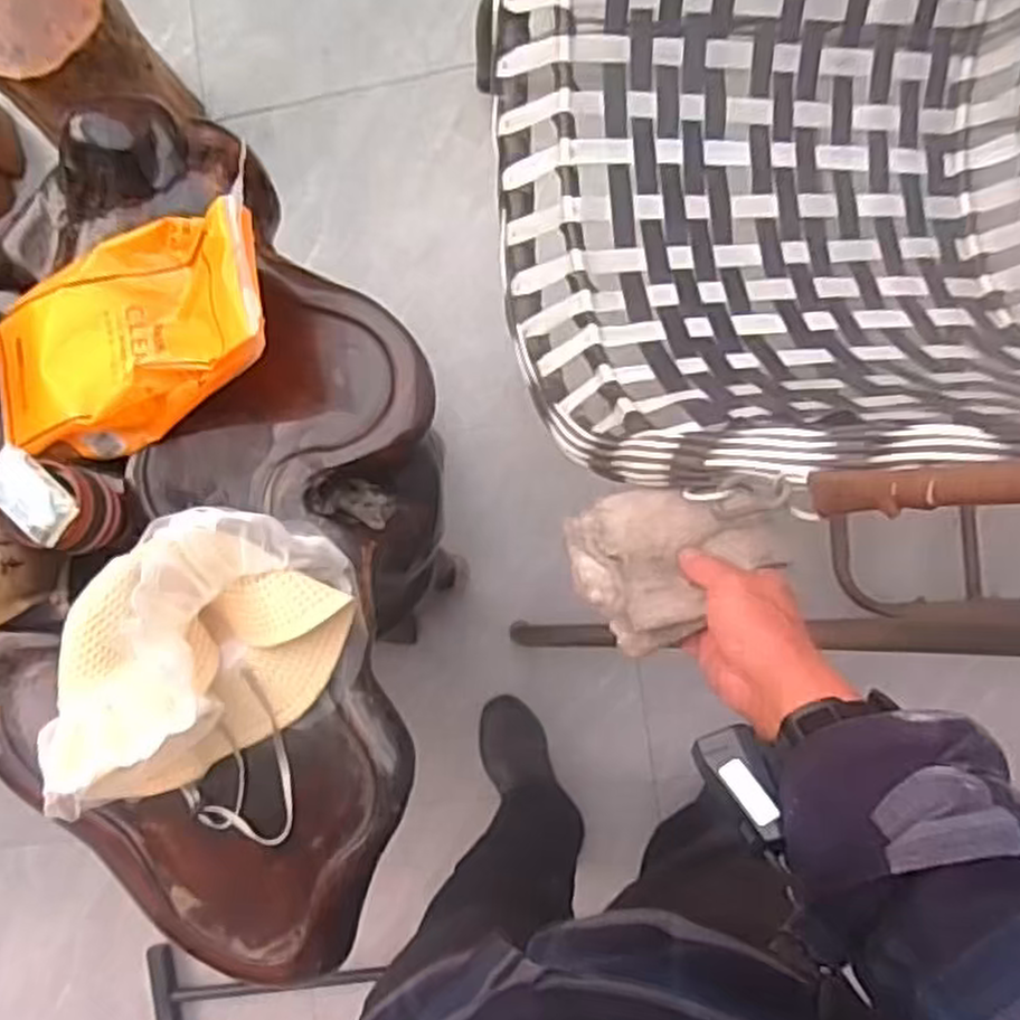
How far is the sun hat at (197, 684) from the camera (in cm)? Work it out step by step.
Edges: (36, 752), (352, 564)
Real size ~ 30.4 cm
Size in pixels = sqrt((352 - 36)**2 + (752 - 564)**2) = 368 px
Focal length ~ 840 px
Distance from the camera = focal length * real size / size in pixels = 840 * 30.4 / 368 = 69.4 cm
